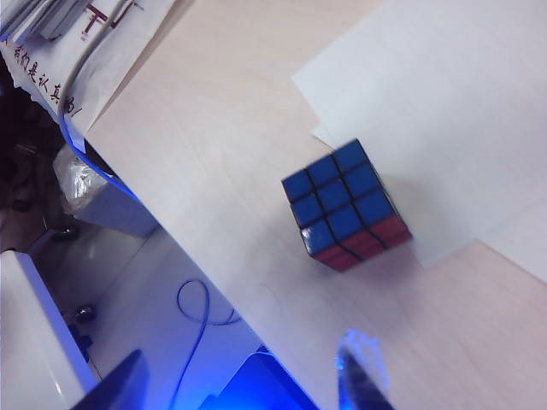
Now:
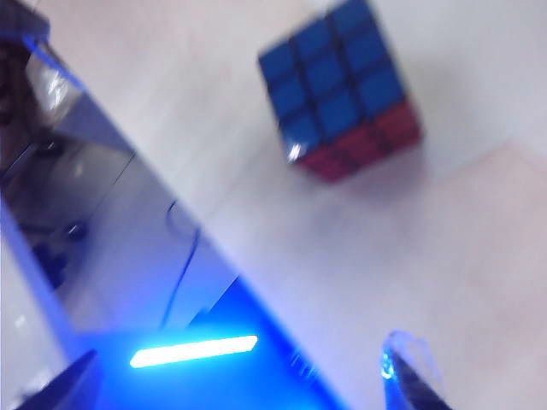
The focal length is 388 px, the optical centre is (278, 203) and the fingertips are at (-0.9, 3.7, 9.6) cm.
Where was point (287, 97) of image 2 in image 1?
[305, 210]
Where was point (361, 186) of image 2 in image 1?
[364, 274]
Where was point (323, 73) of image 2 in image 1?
[331, 195]
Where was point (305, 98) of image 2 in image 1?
[319, 212]
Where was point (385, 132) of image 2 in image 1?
[380, 235]
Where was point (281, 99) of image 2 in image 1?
[300, 210]
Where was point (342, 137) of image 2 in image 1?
[348, 239]
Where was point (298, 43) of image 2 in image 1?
[311, 173]
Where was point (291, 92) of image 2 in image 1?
[308, 206]
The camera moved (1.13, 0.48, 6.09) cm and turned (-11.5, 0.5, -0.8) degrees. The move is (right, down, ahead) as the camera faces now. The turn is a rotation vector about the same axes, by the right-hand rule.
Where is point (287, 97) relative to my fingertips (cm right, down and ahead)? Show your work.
In image 1: (305, 210)
Lens distortion: small
Corrected for the turn = (305, 210) rotated by (11.5, -0.5, 0.8) degrees = (302, 132)
Parallax in y = 132 - 97 = 35 px
Pixels from centre = 132 - 203 = -71 px
Depth = (focal length * move down - pixels from centre * move ahead) / parallax = (388 * 0.48 - (-71) * 6.09) / 35 = (186.24 - (-432.39)) / 35 = 618.63 / 35 = 17.7 cm
Right of the camera = (x - centre x) * depth / focal length = (287 - 278) * 17.7 / 388 = 0.4 cm
Down from the camera = (y - centre y) * depth / focal length = (97 - 203) * 17.7 / 388 = -4.8 cm
Offset = (right, down, depth) - fingertips = (0.4, -4.8, 17.7) - (-0.9, 3.7, 9.6) = (1.3, -8.5, 8.1) cm
Between the fingers? no
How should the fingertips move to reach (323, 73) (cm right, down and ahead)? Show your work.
In image 1: (331, 195)
Lens distortion: small
Corrected for the turn = (331, 195) rotated by (11.5, -0.5, 0.8) degrees = (329, 116)
Parallax in y = 116 - 73 = 43 px
Pixels from centre = 116 - 203 = -87 px
Depth = (focal length * move down - pixels from centre * move ahead) / parallax = (388 * 0.48 - (-87) * 6.09) / 43 = (186.24 - (-529.83)) / 43 = 716.07 / 43 = 16.7 cm
Right of the camera = (x - centre x) * depth / focal length = (323 - 278) * 16.7 / 388 = 1.9 cm
Down from the camera = (y - centre y) * depth / focal length = (73 - 203) * 16.7 / 388 = -5.6 cm
Offset = (right, down, depth) - fingertips = (1.9, -5.6, 16.7) - (-0.9, 3.7, 9.6) = (2.8, -9.3, 7.1) cm
Between the fingers? no
